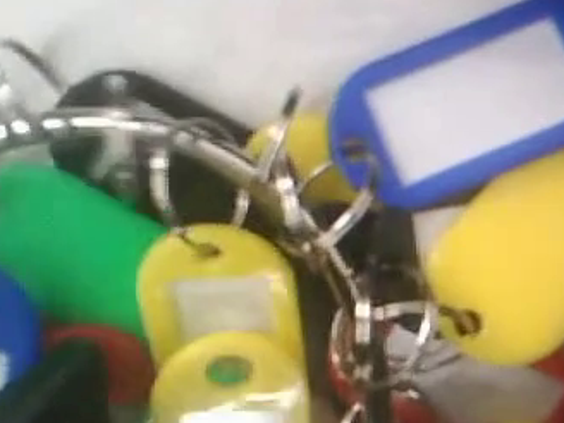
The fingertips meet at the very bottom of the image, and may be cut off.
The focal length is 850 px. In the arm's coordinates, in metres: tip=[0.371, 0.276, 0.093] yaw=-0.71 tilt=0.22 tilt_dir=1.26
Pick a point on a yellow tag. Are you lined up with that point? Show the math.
Yellow tag: pixel (556, 227)
Spot straight below the gripper: (350, 416)
Error right in the picture ~ 0.026 m
Error up in the picture ~ 0.029 m
Picture right, in the arm's axes = (cos(yaw), sin(yaw)) = (cos(-0.71), sin(-0.71)) = (0.758, -0.652)
Picture up, in the arm's axes = (-sin(yaw), cos(yaw)) = (0.652, 0.758)
Move = error right * picture right + error up * picture up = 0.026 * (0.758, -0.652) + 0.029 * (0.652, 0.758) = (0.039, 0.005) m
New position = tip + move = (0.371, 0.276) + (0.039, 0.005) = (0.410, 0.281) m
Length of the move = sqrt(0.039**2 + 0.005**2) = 0.039 m
Lined up (within 0.02 m)? 0.039 >= 0.02, so no
